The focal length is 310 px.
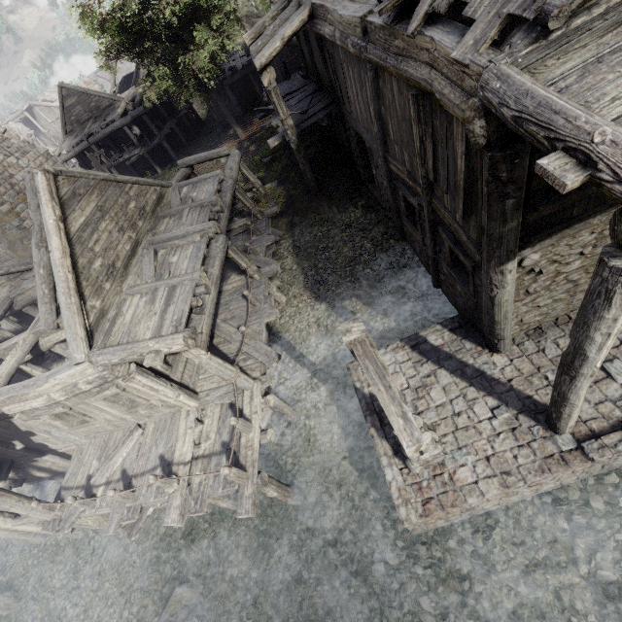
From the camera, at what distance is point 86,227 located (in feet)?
28.9

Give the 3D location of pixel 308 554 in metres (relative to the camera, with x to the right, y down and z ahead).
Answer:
(-0.06, 6.33, 8.09)

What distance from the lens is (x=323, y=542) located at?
808 cm

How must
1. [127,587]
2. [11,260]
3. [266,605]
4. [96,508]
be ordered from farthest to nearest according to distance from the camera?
[11,260] → [127,587] → [96,508] → [266,605]

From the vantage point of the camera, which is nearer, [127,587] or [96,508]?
[96,508]

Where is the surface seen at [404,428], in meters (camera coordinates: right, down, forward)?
(0.84, 1.05, 2.78)

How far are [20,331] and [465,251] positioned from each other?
21.4 metres

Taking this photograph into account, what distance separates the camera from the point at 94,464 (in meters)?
9.97

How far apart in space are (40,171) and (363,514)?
1217cm

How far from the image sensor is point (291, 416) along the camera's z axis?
10.1 metres

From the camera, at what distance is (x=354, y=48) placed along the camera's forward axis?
7543 mm

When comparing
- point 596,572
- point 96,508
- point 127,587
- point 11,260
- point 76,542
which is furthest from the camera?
point 11,260

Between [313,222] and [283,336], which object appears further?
[313,222]

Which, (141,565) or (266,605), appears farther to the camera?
(141,565)

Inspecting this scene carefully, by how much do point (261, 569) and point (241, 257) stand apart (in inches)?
368

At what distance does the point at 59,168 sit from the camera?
8531mm

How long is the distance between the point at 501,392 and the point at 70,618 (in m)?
15.0

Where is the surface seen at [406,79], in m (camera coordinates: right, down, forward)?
(1.73, -4.19, 5.62)

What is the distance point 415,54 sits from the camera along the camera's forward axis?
5.16 meters

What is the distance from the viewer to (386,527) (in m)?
7.64

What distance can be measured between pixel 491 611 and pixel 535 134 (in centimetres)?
834

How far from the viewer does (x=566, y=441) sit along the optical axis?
234 inches

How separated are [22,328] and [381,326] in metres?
18.9
